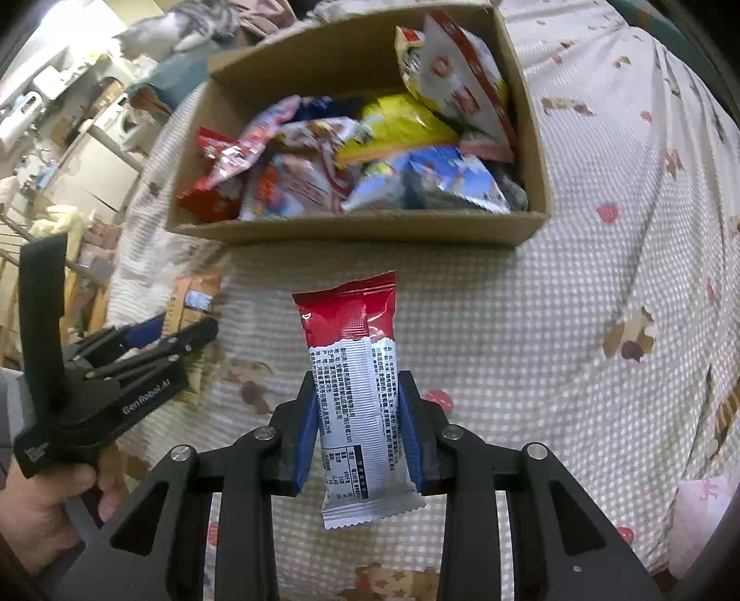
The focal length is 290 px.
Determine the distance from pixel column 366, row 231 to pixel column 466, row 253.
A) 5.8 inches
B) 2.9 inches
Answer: B) 2.9 inches
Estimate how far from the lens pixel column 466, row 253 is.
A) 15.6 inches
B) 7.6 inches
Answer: B) 7.6 inches
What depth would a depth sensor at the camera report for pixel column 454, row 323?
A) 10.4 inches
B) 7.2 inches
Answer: B) 7.2 inches
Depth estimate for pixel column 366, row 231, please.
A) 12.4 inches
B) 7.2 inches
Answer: B) 7.2 inches
